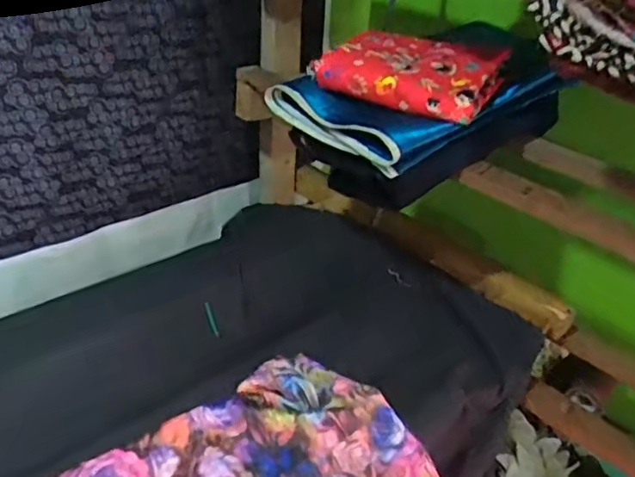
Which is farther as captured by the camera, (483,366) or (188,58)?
(188,58)

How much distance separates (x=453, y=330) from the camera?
769 mm

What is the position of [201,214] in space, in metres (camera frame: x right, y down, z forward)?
(-0.224, -0.046, 1.138)

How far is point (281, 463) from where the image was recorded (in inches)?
21.47

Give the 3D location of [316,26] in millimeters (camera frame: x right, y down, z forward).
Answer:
(-3, -422, 1169)

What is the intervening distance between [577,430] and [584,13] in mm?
452

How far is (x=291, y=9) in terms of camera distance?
3.180 ft

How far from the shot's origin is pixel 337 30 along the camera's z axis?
1.217m

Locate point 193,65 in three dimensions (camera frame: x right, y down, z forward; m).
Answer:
(-0.208, -0.290, 0.982)

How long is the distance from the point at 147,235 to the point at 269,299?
13.52 inches

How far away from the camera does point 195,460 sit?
1.787 ft

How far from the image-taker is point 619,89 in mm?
524

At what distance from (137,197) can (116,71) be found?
8.64 inches

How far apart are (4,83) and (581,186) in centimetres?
77.0

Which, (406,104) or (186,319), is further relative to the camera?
(186,319)

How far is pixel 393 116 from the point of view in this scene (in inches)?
27.44

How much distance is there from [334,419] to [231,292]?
1.006 ft

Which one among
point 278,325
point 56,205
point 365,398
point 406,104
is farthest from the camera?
point 56,205

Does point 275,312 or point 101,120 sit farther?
point 101,120

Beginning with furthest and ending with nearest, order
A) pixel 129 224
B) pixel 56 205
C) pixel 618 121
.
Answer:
1. pixel 618 121
2. pixel 129 224
3. pixel 56 205

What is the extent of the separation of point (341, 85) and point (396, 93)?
0.231 ft

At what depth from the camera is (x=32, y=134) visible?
0.833 meters

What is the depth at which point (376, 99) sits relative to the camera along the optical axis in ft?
2.295
